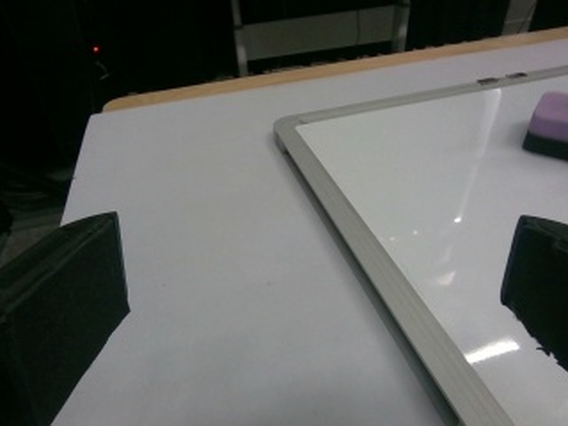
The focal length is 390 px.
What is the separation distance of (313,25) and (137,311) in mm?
1669

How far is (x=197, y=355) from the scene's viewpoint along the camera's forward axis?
174 mm

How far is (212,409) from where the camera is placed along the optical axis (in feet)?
0.509

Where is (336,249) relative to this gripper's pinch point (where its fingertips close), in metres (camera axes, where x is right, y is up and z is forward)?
(0.022, -0.014, 0.110)

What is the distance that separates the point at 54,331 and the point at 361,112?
31.0cm

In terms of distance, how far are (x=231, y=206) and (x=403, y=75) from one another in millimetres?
275

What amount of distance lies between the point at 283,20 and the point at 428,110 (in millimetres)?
1454

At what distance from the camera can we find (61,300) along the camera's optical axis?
0.065 meters

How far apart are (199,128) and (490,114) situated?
0.251m

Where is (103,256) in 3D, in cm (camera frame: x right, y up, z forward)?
(-3.7, -0.9, 7.8)

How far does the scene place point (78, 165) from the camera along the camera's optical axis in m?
0.314

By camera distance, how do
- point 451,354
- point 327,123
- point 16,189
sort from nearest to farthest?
point 451,354 < point 327,123 < point 16,189

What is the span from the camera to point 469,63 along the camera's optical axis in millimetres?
439

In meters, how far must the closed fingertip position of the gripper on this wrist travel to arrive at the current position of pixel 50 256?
0.067

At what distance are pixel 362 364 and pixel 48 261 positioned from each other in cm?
13.9

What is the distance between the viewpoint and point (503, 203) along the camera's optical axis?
0.767 feet

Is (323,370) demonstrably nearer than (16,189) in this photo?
Yes

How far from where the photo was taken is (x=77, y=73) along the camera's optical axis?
37.74 inches

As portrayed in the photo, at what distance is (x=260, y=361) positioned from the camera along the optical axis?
0.170 metres

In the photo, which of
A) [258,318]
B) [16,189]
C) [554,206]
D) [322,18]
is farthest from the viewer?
[322,18]

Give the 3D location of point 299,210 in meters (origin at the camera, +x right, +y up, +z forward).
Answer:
(0.010, 0.002, 0.252)

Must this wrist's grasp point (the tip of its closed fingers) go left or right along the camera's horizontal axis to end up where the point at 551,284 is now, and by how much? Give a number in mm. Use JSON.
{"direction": "right", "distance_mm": 44}

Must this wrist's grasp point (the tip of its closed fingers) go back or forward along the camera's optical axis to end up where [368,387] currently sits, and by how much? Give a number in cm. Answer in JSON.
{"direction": "forward", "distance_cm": 4.6}

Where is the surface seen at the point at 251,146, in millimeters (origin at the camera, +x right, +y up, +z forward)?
(-28, 56, 320)

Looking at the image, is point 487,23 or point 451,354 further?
point 487,23

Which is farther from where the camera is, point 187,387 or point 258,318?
point 258,318

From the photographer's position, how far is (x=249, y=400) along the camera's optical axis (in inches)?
6.18
